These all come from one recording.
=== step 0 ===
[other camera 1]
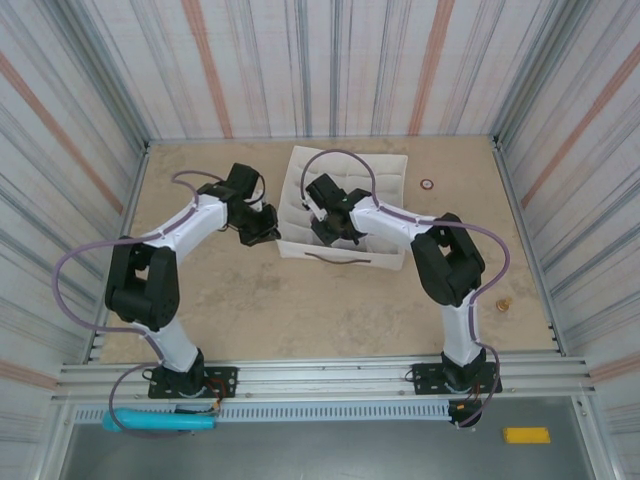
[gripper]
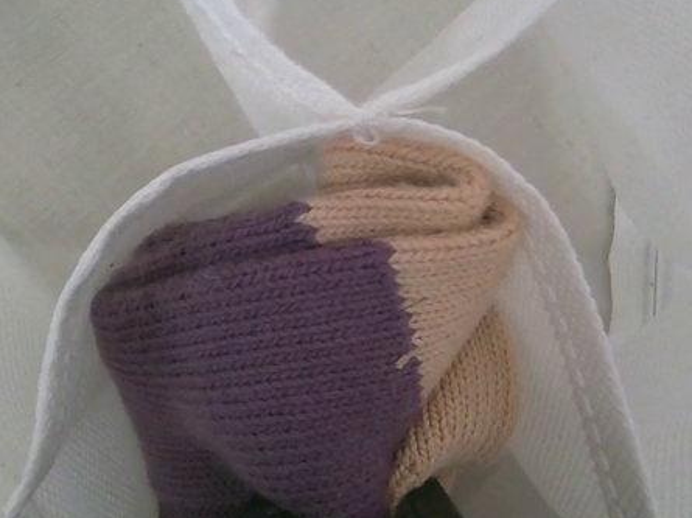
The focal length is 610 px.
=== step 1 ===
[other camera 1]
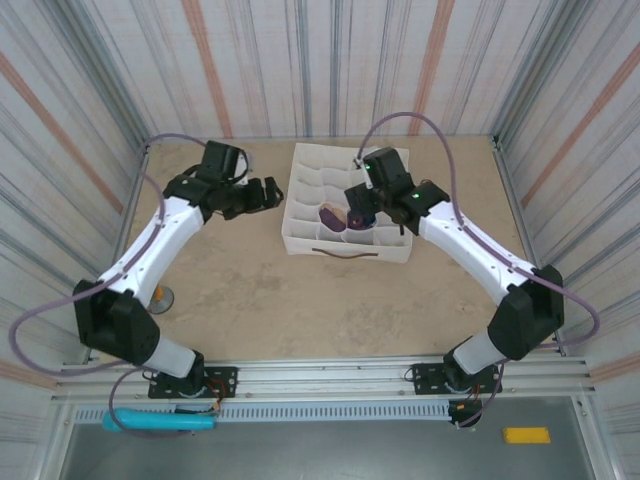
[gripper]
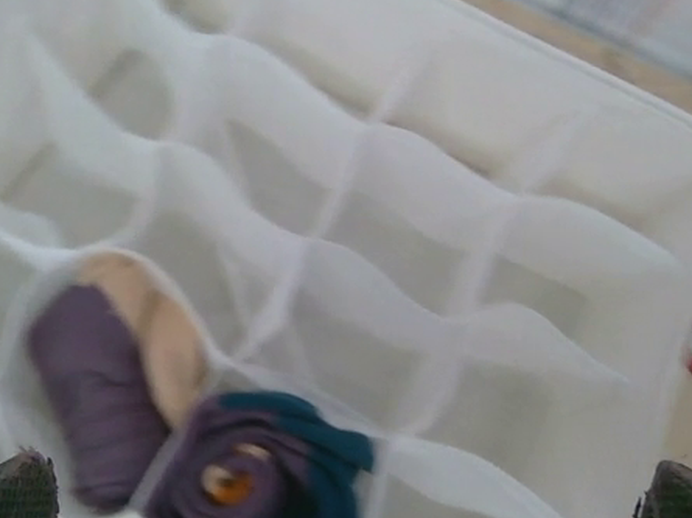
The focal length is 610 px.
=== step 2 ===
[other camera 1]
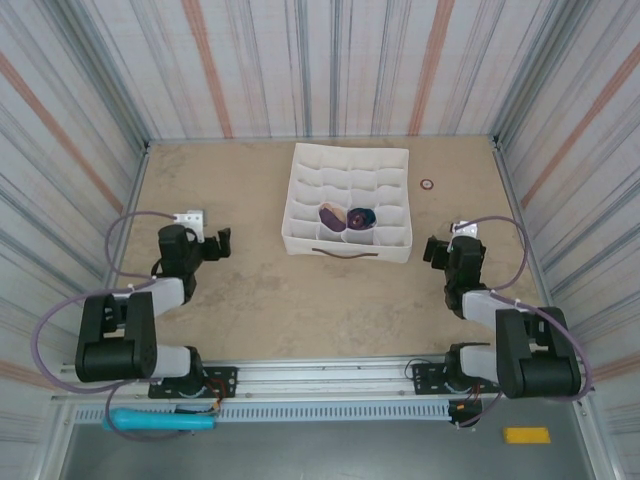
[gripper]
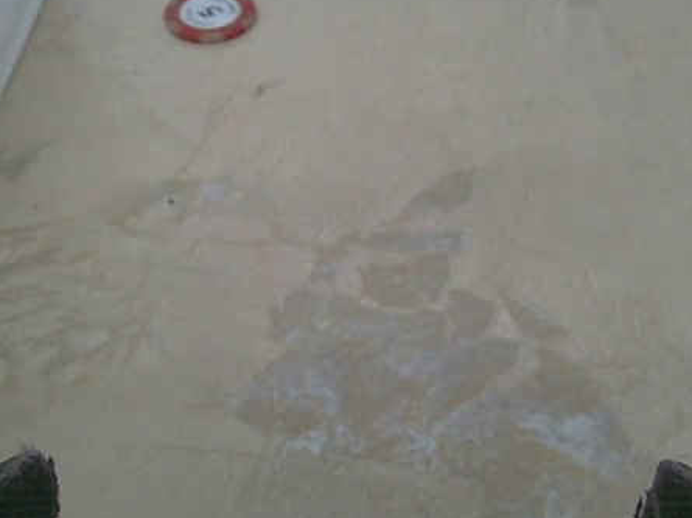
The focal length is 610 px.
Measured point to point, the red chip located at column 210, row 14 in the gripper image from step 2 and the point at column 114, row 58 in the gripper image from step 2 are 47mm apart.
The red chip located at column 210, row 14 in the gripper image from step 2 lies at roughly 273mm from the camera.
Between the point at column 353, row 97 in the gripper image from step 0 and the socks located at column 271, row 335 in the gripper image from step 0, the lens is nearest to the socks located at column 271, row 335 in the gripper image from step 0.
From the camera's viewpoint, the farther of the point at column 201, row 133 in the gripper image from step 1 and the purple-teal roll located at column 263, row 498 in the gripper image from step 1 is the point at column 201, row 133 in the gripper image from step 1.
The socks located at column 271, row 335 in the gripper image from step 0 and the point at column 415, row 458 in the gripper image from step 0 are 25mm apart.
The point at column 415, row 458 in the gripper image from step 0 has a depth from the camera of 77mm.
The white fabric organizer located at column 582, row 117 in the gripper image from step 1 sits 298mm from the camera.
